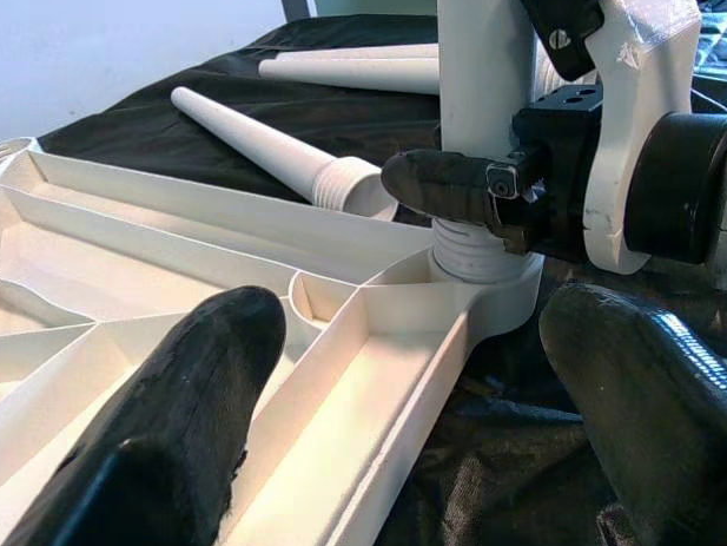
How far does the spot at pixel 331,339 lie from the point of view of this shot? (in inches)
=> 7.7 inches.
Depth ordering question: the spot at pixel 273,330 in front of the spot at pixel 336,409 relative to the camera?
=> Yes.
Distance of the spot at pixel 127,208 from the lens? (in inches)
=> 13.3 inches.
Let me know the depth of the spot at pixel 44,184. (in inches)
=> 15.4 inches.
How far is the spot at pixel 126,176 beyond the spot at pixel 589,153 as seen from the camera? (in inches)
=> 7.1 inches.
